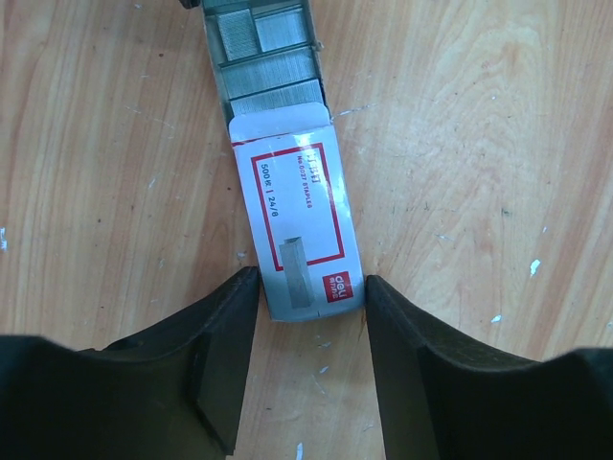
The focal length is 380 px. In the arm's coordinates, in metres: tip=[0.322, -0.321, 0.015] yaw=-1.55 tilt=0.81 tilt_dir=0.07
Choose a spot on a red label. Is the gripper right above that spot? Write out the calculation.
Red label: pixel (337, 283)
Spot straight below the gripper: (310, 279)
Offset right in the picture ≈ 0.011 m
Offset up in the picture ≈ 0.002 m
Picture right, in the arm's axes = (cos(yaw), sin(yaw)) = (cos(-1.55), sin(-1.55)) = (0.021, -1.000)
Picture up, in the arm's axes = (-sin(yaw), cos(yaw)) = (1.000, 0.021)
Move = offset right × picture right + offset up × picture up = 0.011 × (0.021, -1.000) + 0.002 × (1.000, 0.021) = (0.002, -0.011) m
Target = tip + move = (0.322, -0.321) + (0.002, -0.011) = (0.324, -0.332) m
Distance to move = √(0.002² + (-0.011)²) = 0.011 m
Lined up (within 0.02 m)? 0.011 < 0.02, so yes
